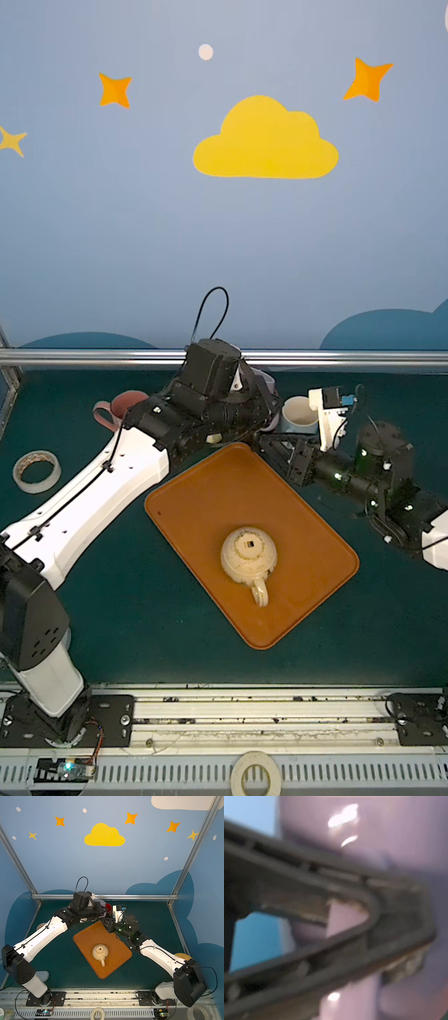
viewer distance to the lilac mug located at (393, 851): 84 mm
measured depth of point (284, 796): 100 mm
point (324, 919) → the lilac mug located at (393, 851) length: 26 mm
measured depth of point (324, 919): 88 mm
